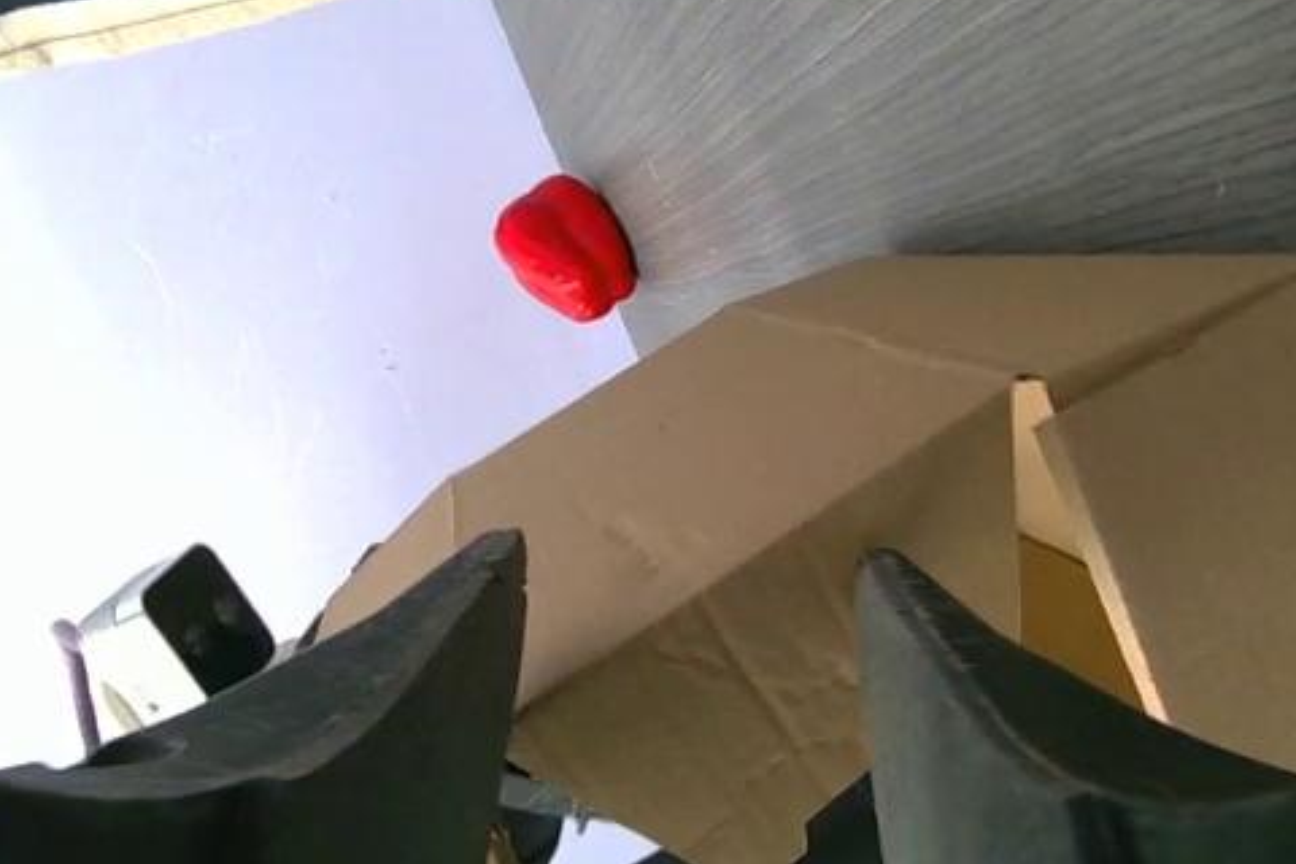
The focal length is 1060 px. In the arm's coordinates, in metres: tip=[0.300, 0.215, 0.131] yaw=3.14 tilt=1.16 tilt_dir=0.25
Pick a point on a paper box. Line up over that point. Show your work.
Paper box: at (1124, 449)
Where the gripper would land: (824, 503)
Offset right in the picture ≈ 0.010 m
Offset up in the picture ≈ 0.003 m
Picture right, in the arm's axes = (cos(yaw), sin(yaw)) = (cos(3.14), sin(3.14)) = (-1.000, 0.002)
Picture up, in the arm's axes = (-sin(yaw), cos(yaw)) = (-0.002, -1.000)
Move = offset right × picture right + offset up × picture up = 0.010 × (-1.000, 0.002) + 0.003 × (-0.002, -1.000) = (-0.010, -0.003) m
Goal = tip + move = (0.300, 0.215) + (-0.010, -0.003) = (0.290, 0.212) m
Distance to move = √((-0.010)² + (-0.003)²) = 0.010 m
Lined up already (within 0.02 m)? 0.010 < 0.02, so yes
